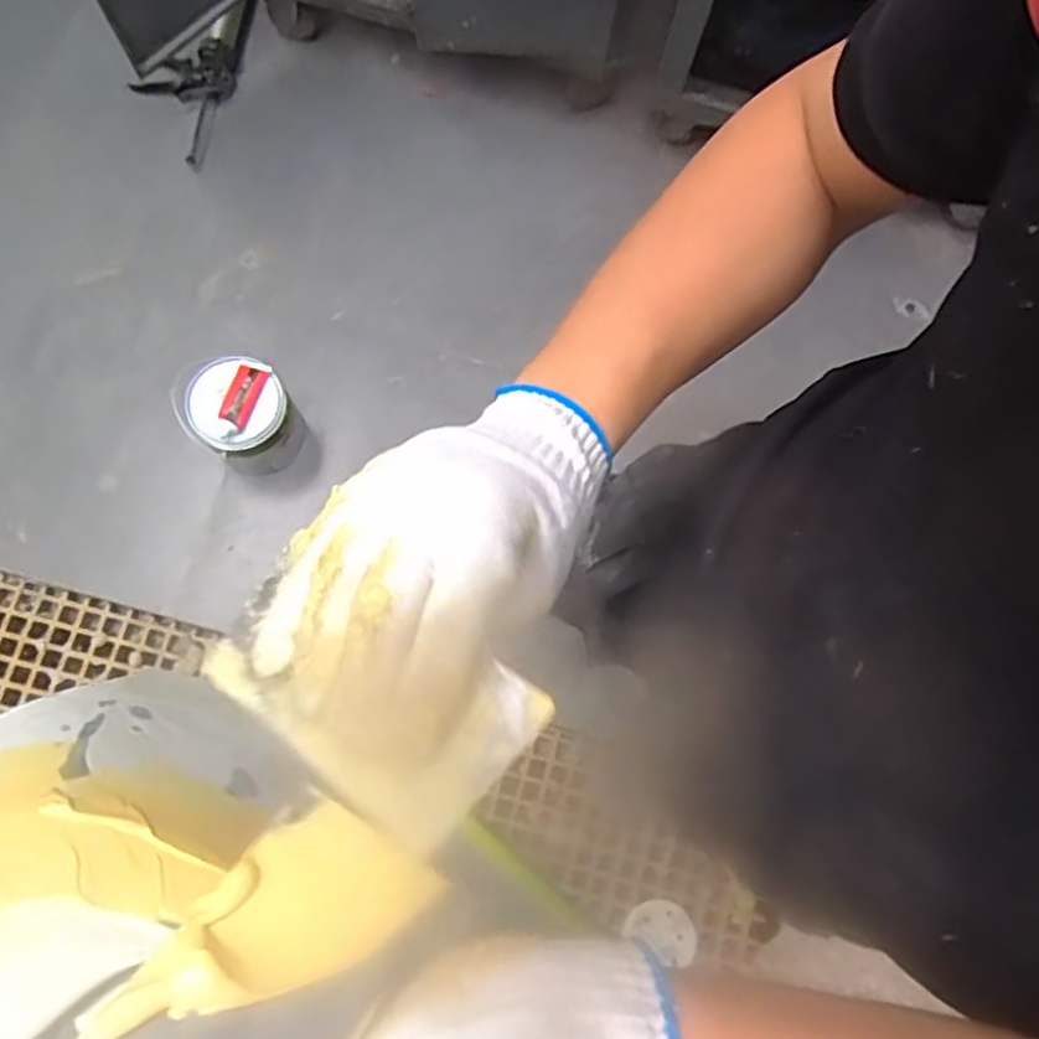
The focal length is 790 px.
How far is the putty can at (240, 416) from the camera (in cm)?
133.3
